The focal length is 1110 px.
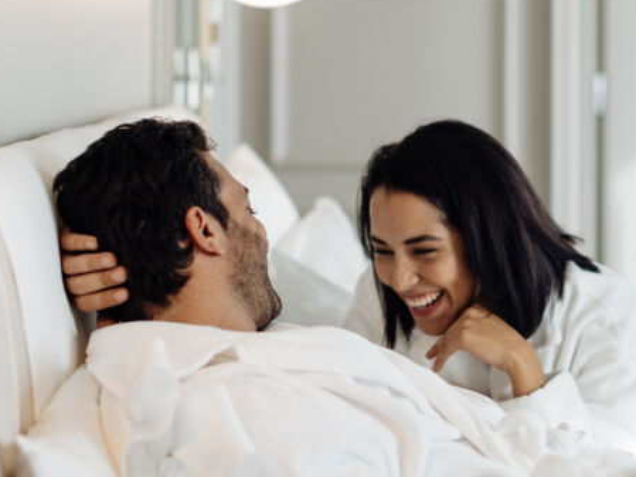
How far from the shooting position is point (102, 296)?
3.72 ft

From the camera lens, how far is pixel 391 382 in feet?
3.54

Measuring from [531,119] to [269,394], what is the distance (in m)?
2.50

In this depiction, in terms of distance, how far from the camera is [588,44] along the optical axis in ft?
10.7

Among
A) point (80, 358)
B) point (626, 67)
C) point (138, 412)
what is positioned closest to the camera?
point (138, 412)

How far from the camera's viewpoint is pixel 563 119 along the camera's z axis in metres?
3.23

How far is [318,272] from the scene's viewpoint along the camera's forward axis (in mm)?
1882

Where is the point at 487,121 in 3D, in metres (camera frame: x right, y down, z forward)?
(0.51, -0.35, 3.29)

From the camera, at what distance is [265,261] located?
1290mm

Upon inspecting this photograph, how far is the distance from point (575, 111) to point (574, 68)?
123 millimetres

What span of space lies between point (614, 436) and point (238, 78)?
2123 mm

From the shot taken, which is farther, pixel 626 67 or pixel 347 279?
pixel 626 67

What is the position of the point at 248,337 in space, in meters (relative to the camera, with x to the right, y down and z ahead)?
(-0.07, 0.09, 1.06)

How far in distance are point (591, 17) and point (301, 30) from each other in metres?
0.85

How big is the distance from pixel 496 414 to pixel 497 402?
0.20 metres

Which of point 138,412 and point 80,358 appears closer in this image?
point 138,412

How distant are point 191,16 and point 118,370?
166cm

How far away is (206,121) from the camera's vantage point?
8.09 ft

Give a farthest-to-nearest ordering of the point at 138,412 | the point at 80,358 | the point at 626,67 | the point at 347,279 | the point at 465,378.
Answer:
the point at 626,67 > the point at 347,279 > the point at 465,378 > the point at 80,358 > the point at 138,412

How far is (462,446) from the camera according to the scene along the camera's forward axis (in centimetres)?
108

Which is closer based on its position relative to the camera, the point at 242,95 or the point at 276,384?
the point at 276,384

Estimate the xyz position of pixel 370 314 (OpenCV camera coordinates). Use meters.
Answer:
(0.08, 0.12, 1.75)

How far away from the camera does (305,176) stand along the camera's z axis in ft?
10.9
